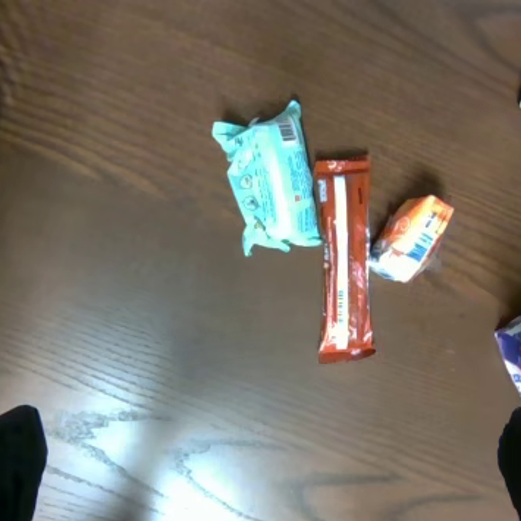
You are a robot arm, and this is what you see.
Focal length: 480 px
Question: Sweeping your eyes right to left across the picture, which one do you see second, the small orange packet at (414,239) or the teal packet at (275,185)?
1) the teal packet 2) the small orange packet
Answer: 1)

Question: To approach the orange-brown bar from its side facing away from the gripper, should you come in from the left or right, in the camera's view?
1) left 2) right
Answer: 2)

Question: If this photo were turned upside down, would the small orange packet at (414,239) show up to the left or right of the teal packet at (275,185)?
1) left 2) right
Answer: 1)

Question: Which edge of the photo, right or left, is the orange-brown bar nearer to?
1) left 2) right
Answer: 2)

